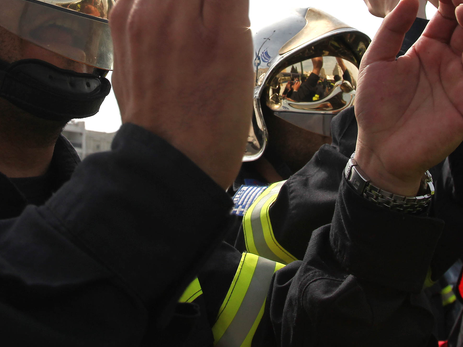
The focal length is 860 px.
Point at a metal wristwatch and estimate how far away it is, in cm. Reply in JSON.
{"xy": [386, 196], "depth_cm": 67.6}
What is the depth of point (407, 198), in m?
0.680
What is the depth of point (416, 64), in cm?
73.2
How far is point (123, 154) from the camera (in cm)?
47.5
